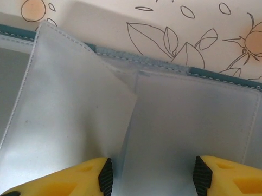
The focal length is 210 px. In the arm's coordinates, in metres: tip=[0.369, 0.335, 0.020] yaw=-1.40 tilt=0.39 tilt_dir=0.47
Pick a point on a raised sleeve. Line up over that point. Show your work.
Raised sleeve: at (64, 96)
Where the gripper would land: (155, 166)
Gap right in the image ≈ -0.036 m
Gap up in the image ≈ 0.032 m
Image right, in the arm's axes = (cos(yaw), sin(yaw)) = (cos(-1.40), sin(-1.40)) = (0.170, -0.985)
Image up, in the arm's axes = (-sin(yaw), cos(yaw)) = (0.985, 0.170)
Move = gap right × image right + gap up × image up = -0.036 × (0.170, -0.985) + 0.032 × (0.985, 0.170) = (0.025, 0.041) m
Target = tip + move = (0.369, 0.335) + (0.025, 0.041) = (0.394, 0.376) m
Length of the move = √(0.025² + 0.041²) = 0.048 m
Already lined up (within 0.02 m)? 0.048 ≥ 0.02, so no
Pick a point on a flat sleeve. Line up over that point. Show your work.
Flat sleeve: at (194, 128)
Where the gripper would land: (155, 166)
Gap right in the image ≈ 0.017 m
Gap up in the image ≈ 0.017 m
Image right, in the arm's axes = (cos(yaw), sin(yaw)) = (cos(-1.40), sin(-1.40)) = (0.170, -0.985)
Image up, in the arm's axes = (-sin(yaw), cos(yaw)) = (0.985, 0.170)
Move = gap right × image right + gap up × image up = 0.017 × (0.170, -0.985) + 0.017 × (0.985, 0.170) = (0.020, -0.014) m
Target = tip + move = (0.369, 0.335) + (0.020, -0.014) = (0.389, 0.321) m
Length of the move = √(0.020² + (-0.014)²) = 0.024 m
Already lined up (within 0.02 m)? 0.024 ≥ 0.02, so no
